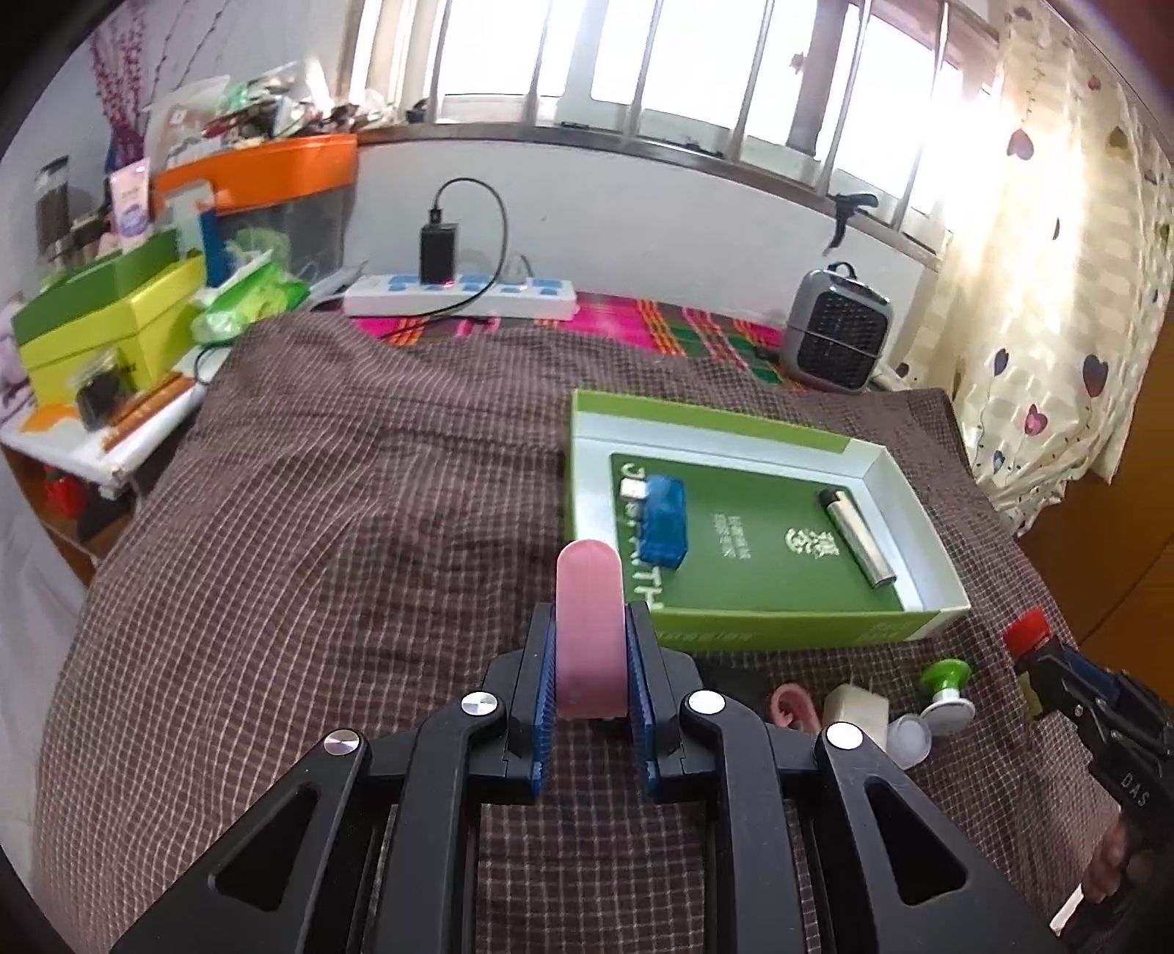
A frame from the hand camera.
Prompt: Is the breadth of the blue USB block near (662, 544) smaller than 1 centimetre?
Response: no

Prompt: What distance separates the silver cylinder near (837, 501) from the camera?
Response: 27.0 centimetres

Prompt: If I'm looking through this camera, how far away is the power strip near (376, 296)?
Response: 40.5 centimetres

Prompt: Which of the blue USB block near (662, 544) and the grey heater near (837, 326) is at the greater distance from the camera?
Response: the grey heater

